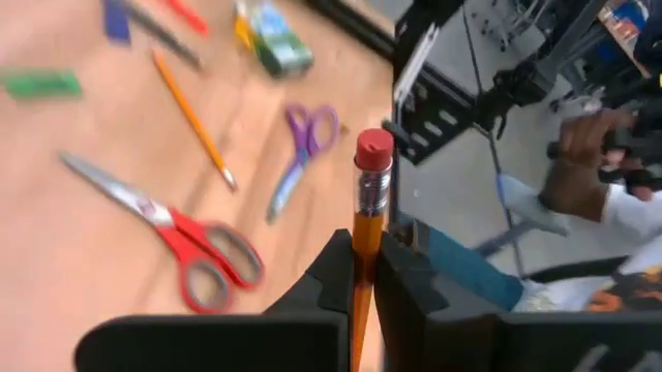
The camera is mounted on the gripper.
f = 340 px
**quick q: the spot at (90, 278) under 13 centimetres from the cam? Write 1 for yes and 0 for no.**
0

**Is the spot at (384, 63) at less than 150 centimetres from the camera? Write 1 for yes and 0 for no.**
1

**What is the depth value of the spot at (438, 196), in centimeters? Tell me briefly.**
Roughly 199.6 centimetres.

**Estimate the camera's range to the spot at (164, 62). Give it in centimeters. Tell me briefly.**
It's 37.4 centimetres away.

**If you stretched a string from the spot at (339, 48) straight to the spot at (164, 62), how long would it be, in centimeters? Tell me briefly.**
Close to 32.1 centimetres.

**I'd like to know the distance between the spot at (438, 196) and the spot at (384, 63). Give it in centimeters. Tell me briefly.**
Around 146.2 centimetres.

